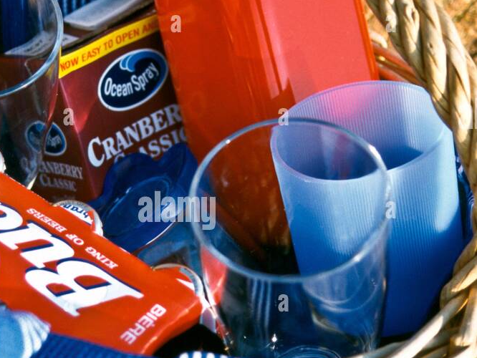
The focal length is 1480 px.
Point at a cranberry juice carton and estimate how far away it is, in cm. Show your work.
Position in the image: (109, 108)
Endpoints: (55, 201), (157, 18)
Span in pixels = sqrt((157 - 55)**2 + (201 - 18)**2) = 210 px
True span ~ 11.6 cm
Depth = focal length * true span / span in pixels = 1480 * 11.6 / 210 = 81.8 cm
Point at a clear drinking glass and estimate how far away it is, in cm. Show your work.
Position in the image: (294, 239)
Endpoints: (282, 122), (306, 354)
Span in pixels = sqrt((306 - 282)**2 + (354 - 122)**2) = 233 px
True span ~ 11.1 cm
Depth = focal length * true span / span in pixels = 1480 * 11.1 / 233 = 70.5 cm
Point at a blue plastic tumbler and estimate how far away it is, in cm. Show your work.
Position in the image: (410, 187)
Endpoints: (377, 83), (426, 318)
Span in pixels = sqrt((426 - 377)**2 + (318 - 83)**2) = 240 px
True span ~ 11.8 cm
Depth = focal length * true span / span in pixels = 1480 * 11.8 / 240 = 72.8 cm
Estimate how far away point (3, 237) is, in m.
0.676
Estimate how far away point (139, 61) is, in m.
0.826
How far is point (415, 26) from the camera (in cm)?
68.9
